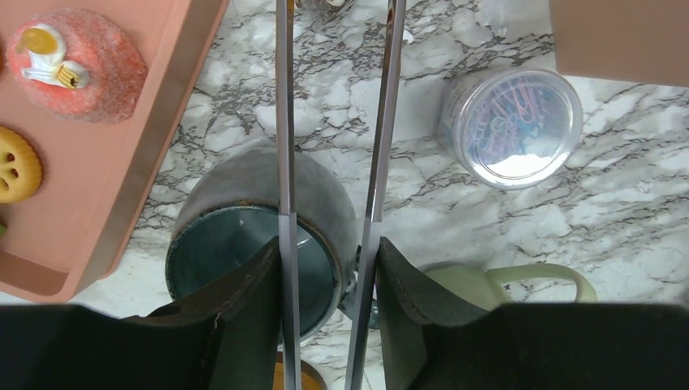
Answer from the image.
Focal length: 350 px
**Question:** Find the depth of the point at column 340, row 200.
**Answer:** 18.2 centimeters

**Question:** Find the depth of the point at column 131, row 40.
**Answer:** 18.1 centimeters

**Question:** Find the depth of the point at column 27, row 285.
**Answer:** 21.6 centimeters

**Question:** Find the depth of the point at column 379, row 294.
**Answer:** 11.9 centimeters

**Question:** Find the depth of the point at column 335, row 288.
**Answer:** 15.9 centimeters

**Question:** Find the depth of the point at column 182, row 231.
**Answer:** 14.7 centimeters

